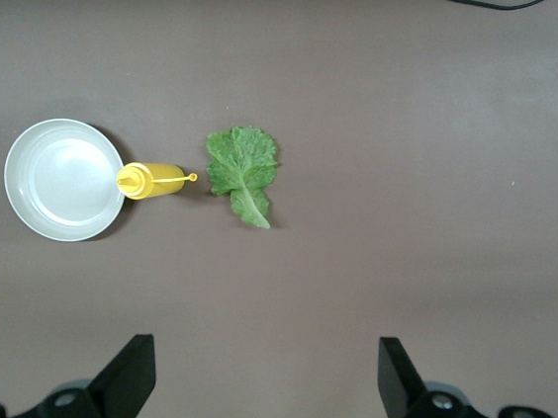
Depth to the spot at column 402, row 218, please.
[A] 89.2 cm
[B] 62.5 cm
B
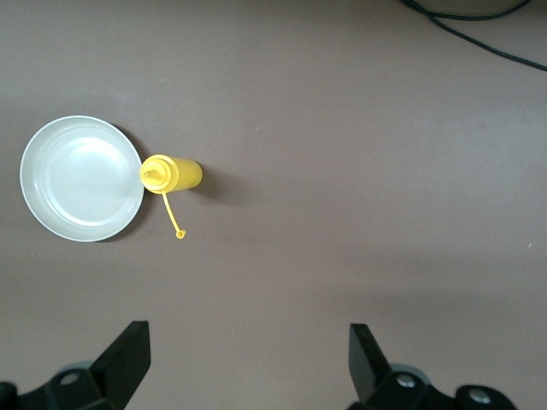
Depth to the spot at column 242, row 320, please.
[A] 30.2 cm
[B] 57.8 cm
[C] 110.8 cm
B
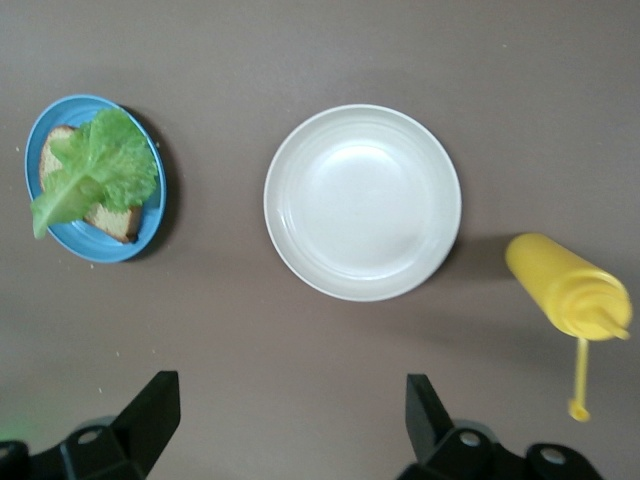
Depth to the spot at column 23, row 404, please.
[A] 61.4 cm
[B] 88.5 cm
A
